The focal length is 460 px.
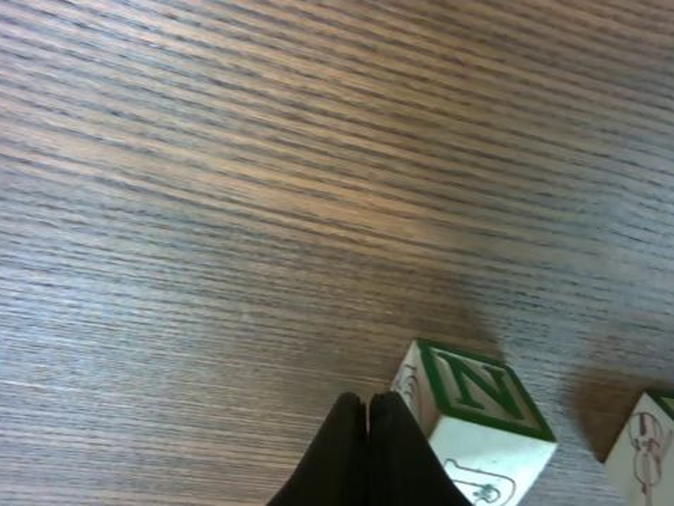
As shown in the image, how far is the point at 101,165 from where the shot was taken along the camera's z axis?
101 mm

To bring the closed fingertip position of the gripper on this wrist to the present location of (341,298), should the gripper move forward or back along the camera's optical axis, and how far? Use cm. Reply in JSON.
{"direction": "forward", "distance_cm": 1.8}

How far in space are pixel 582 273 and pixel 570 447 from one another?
5.9 cm

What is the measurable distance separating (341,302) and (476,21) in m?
0.069

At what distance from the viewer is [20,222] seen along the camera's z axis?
0.345ft

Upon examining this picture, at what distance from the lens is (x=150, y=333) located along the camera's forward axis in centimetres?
11.6

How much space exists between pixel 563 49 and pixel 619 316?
7.1 cm

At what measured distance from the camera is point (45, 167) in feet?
0.331

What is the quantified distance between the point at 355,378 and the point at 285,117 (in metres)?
0.068

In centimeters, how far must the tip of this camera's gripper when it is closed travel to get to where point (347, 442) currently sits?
2.6

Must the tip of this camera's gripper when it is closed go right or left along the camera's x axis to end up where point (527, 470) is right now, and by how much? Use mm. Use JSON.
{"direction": "right", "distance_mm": 34}

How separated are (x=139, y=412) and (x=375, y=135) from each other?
0.094m

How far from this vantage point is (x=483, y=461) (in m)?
0.094

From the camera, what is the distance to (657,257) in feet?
0.362

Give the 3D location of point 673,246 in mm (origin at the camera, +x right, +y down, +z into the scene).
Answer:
(86, -2, 109)

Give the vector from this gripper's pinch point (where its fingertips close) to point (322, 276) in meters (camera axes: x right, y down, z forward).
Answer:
(-0.010, -0.028, 0.016)

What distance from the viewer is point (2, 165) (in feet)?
0.330

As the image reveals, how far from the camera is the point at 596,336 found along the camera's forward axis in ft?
0.388

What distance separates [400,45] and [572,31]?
37 millimetres

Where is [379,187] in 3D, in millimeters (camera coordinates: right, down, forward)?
(10, -15, 103)

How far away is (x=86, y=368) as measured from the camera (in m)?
0.119

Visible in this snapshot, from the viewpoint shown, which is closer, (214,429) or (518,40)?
(518,40)

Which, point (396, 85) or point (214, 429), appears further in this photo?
point (214, 429)

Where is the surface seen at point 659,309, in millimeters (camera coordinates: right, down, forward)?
(87, 15, 116)
